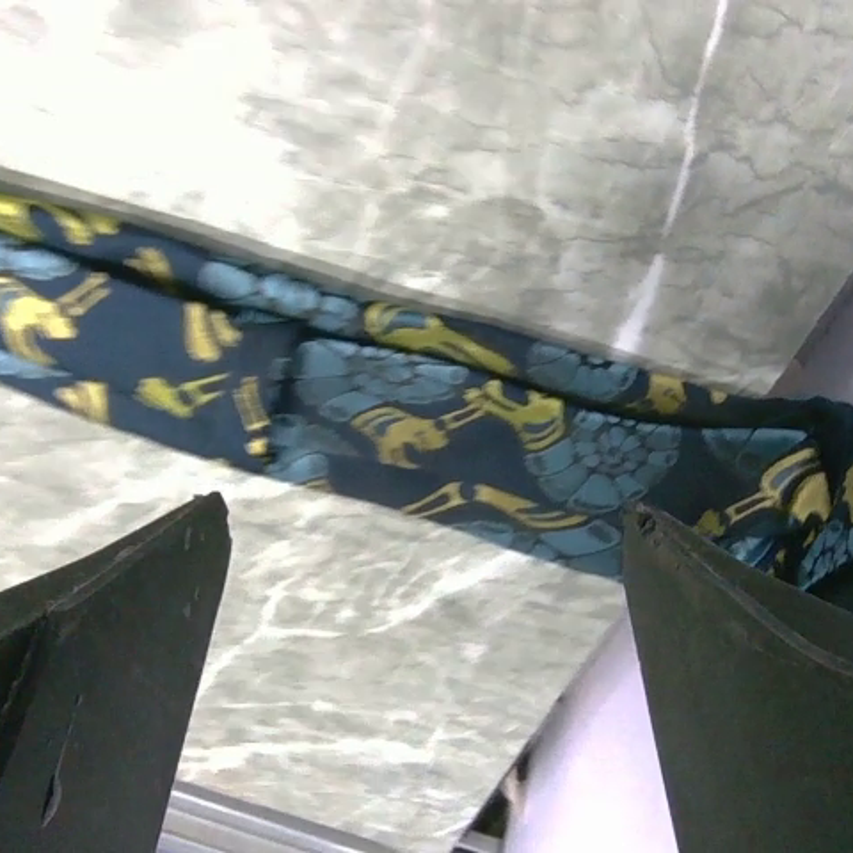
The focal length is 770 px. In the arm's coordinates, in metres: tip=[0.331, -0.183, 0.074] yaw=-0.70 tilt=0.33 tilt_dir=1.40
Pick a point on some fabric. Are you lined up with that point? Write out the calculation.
Fabric: at (427, 413)
Going straight down, the gripper lands at: (463, 379)
Offset right in the image: about -0.009 m
Offset up in the image: about -0.011 m
Image right, in the arm's axes = (cos(yaw), sin(yaw)) = (cos(-0.70), sin(-0.70)) = (0.765, -0.644)
Image up, in the arm's axes = (-sin(yaw), cos(yaw)) = (0.644, 0.765)
Move = offset right * image right + offset up * image up = -0.009 * (0.765, -0.644) + (-0.011) * (0.644, 0.765) = (-0.014, -0.003) m
New position = tip + move = (0.331, -0.183) + (-0.014, -0.003) = (0.317, -0.186) m
Distance to move = sqrt((-0.014)^2 + (-0.003)^2) = 0.014 m
Lined up (within 0.02 m)? 0.014 < 0.02, so yes
